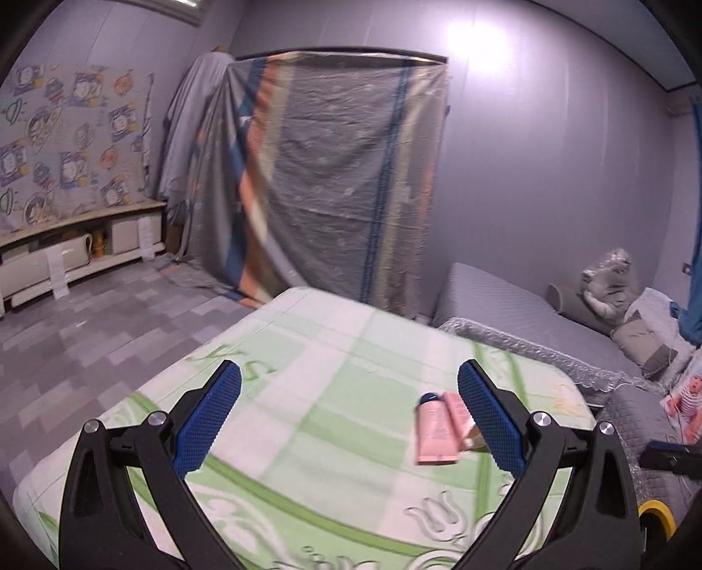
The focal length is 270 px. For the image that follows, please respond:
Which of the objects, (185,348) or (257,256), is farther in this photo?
(257,256)

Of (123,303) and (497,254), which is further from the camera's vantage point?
(497,254)

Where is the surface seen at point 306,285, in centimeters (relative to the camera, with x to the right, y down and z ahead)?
(-26.3, 0.1, 157.7)

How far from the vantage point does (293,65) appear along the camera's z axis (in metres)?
1.20

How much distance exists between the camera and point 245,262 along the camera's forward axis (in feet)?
5.45

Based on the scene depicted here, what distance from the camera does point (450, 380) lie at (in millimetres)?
401

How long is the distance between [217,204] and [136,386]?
1280 mm

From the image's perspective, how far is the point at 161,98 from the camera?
4.585 feet

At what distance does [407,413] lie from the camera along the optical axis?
32.4 cm

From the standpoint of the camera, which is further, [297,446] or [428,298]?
[428,298]

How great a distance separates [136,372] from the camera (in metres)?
0.83

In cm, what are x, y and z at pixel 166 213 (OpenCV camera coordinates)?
(-155.4, -59.9, 182.1)

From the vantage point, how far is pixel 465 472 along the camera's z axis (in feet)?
0.79

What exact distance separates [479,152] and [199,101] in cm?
214.7

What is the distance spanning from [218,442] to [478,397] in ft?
0.85

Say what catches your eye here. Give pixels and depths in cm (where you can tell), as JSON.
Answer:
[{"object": "opened pink carton", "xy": [459, 415], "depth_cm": 30.1}, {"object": "plastic-draped wardrobe", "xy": [329, 176], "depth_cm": 136.7}, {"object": "yellow-rimmed trash bin", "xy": [656, 518]}, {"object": "grey quilted sofa", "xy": [527, 320], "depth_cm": 110.0}, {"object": "green patterned bed cover", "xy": [307, 395], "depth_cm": 32.1}, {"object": "plush toy", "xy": [610, 285]}]

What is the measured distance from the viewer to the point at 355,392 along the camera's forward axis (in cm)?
34.3

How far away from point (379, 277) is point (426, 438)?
1197 millimetres
